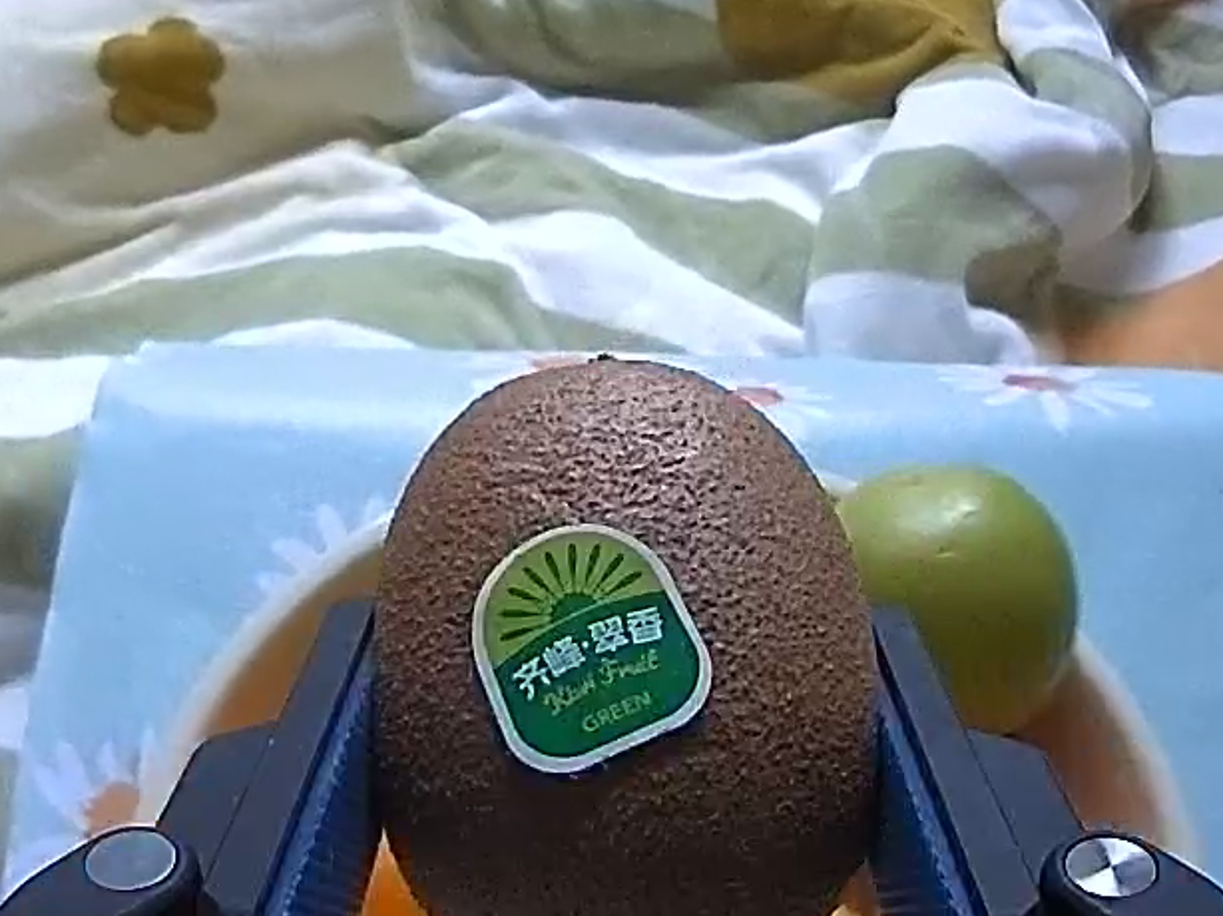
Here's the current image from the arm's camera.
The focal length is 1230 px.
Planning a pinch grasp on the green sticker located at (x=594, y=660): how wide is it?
1.8 cm
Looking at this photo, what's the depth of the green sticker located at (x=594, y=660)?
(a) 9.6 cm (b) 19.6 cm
a
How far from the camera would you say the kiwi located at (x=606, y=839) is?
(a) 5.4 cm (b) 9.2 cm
b
